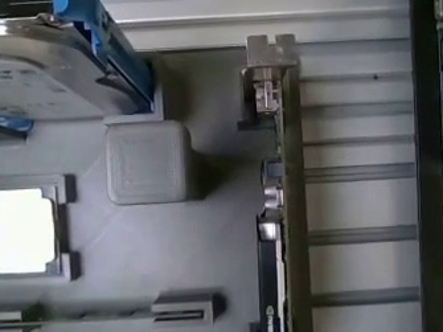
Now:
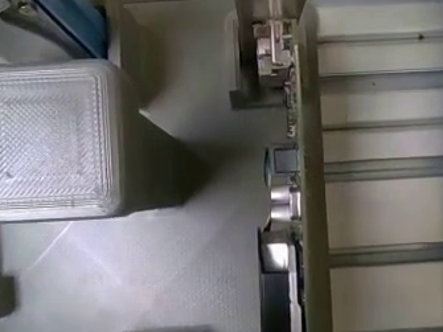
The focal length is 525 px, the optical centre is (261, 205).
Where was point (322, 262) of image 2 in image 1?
[302, 241]
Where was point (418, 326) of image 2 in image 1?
[374, 287]
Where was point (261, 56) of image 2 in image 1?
[258, 99]
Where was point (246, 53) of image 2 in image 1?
[248, 94]
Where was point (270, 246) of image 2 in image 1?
[264, 225]
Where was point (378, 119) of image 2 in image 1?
[345, 137]
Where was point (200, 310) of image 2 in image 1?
[215, 275]
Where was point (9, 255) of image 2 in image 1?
[77, 235]
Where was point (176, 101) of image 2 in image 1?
[198, 124]
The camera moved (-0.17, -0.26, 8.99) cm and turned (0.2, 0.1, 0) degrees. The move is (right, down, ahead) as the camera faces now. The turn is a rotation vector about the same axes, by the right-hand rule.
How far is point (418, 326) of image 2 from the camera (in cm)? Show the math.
In image 1: (374, 287)
Lens distortion: small
Corrected for the turn = (374, 287) rotated by (-0.2, -0.1, 0) degrees = (373, 289)
Parallax in x = 373 − 418 = -45 px
Pixels from centre = 373 − 261 = 112 px
Depth = (focal length × move right − pixels from centre × move ahead) ÷ parallax = (525 × (-0.17) − 112 × 8.99) ÷ (-45) = (-89.25 − 1006.88) ÷ (-45) = -1096.13 ÷ (-45) = 24.4 cm
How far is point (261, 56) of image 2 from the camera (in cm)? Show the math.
In image 1: (258, 99)
Lens distortion: small
Corrected for the turn = (258, 99) rotated by (-0.2, -0.1, 0) degrees = (257, 101)
Parallax in y = 101 − 56 = 45 px
Pixels from centre = 101 − 205 = -104 px
Depth = (focal length × move down − pixels from centre × move ahead) ÷ parallax = (525 × (-0.26) − (-104) × 8.99) ÷ 45 = (-136.5 − (-934.96)) ÷ 45 = 798.46 ÷ 45 = 17.7 cm
